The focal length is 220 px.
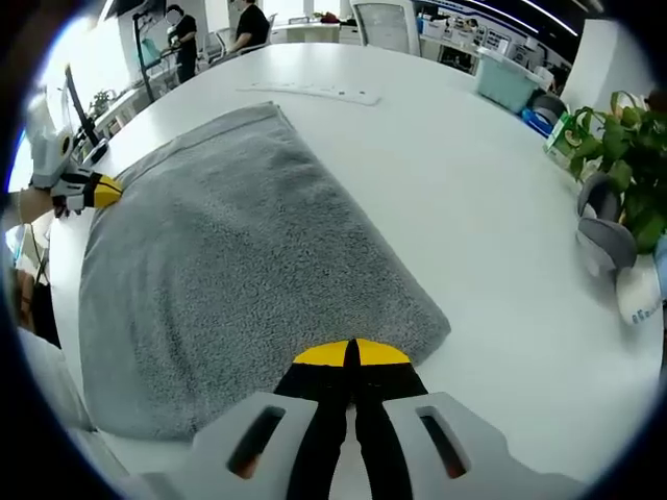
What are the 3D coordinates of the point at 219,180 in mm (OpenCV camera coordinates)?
(-117, -58, 175)

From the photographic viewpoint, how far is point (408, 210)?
0.563ft

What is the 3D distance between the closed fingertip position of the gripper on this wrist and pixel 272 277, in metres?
0.065

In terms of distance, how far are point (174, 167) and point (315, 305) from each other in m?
0.234

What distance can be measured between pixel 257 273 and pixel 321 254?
4.3 cm

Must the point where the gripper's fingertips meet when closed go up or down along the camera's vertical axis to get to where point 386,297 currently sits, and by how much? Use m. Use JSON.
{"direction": "up", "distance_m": 0.023}

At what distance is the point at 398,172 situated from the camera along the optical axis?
19.5 centimetres

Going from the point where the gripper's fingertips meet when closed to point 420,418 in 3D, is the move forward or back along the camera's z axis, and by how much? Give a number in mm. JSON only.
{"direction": "back", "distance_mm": 76}

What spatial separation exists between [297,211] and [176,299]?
0.363 ft

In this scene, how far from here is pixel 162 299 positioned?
4.50 inches

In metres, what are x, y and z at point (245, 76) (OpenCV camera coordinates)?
(-0.242, -0.403, 0.379)

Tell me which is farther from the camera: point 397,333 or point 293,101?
point 293,101

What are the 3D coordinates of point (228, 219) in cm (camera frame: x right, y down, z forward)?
(-8.9, -1.8, 15.1)

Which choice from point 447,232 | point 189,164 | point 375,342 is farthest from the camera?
point 189,164

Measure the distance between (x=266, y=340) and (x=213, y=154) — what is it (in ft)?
0.673

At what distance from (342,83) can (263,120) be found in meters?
0.181

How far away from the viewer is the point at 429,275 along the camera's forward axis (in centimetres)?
14.4

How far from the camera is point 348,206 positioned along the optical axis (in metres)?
0.160

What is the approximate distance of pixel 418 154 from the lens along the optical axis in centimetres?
21.2

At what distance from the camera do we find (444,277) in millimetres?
143

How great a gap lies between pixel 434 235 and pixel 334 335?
4.12 inches

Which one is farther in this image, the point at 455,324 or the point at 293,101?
the point at 293,101

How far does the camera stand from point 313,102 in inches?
10.69

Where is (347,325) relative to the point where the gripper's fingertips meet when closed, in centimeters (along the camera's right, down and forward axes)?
(-1.0, -0.9, -1.0)

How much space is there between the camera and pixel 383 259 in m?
0.139

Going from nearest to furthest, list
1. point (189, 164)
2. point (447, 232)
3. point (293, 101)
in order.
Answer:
1. point (447, 232)
2. point (189, 164)
3. point (293, 101)

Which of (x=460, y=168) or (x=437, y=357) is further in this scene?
(x=460, y=168)
